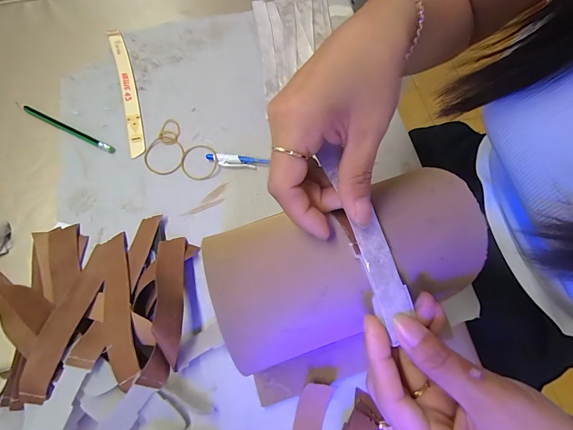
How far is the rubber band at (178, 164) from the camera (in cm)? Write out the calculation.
Edge pixels: (144, 153), (184, 153)
Real size across the view ≈ 4.6 cm
Size in the image = 184 - 144 = 40 px
Focal length ≈ 320 px
Depth = focal length × real size / size in the image = 320 × 4.6 / 40 = 36.8 cm
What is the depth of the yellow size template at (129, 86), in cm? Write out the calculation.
Edge pixels: (116, 30), (139, 155)
Real size across the view ≈ 16.0 cm
Size in the image = √((139 - 116)² + (155 - 30)²) = 127 px
Depth = focal length × real size / size in the image = 320 × 16.0 / 127 = 40.3 cm
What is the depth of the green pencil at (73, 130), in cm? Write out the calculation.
Edge pixels: (21, 106), (115, 152)
Real size across the view ≈ 12.3 cm
Size in the image = √((115 - 21)² + (152 - 106)²) = 105 px
Depth = focal length × real size / size in the image = 320 × 12.3 / 105 = 37.5 cm
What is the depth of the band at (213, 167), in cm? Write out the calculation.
Edge pixels: (179, 165), (218, 165)
Real size across the view ≈ 4.4 cm
Size in the image = 218 - 179 = 39 px
Depth = focal length × real size / size in the image = 320 × 4.4 / 39 = 36.1 cm
